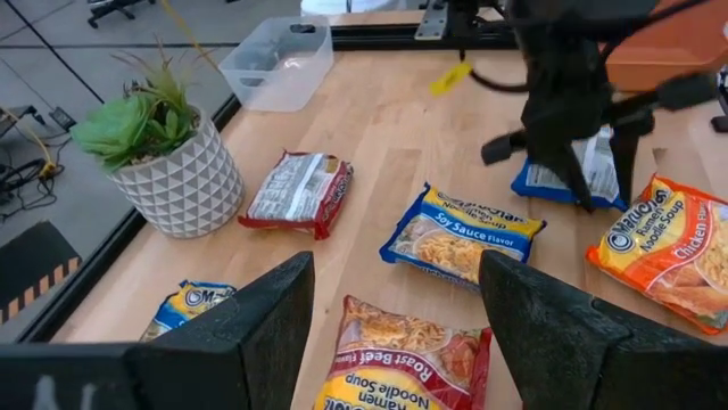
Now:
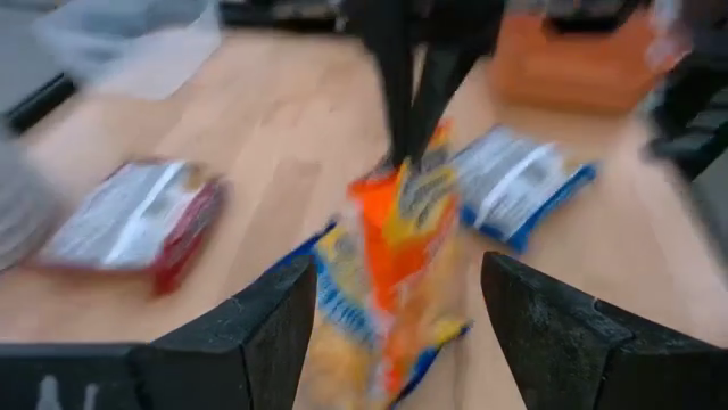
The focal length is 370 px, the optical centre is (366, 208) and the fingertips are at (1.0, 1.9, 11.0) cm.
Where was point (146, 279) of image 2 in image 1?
[309, 229]
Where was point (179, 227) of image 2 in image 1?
[327, 195]
